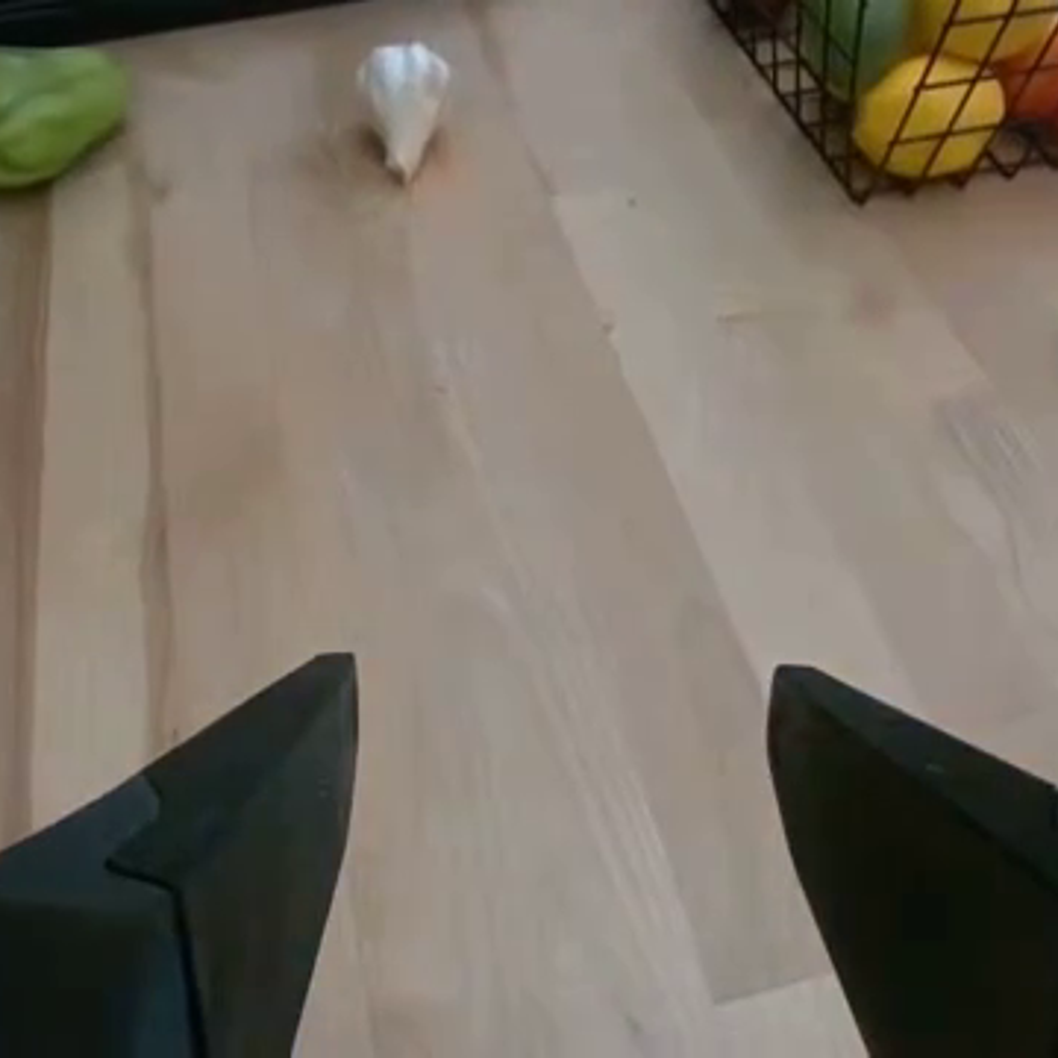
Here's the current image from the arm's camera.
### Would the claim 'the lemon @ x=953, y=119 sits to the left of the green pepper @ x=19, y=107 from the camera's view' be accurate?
no

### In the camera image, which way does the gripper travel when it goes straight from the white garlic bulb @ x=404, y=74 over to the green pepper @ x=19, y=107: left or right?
left

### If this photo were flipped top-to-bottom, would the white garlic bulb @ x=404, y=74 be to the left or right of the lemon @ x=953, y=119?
left

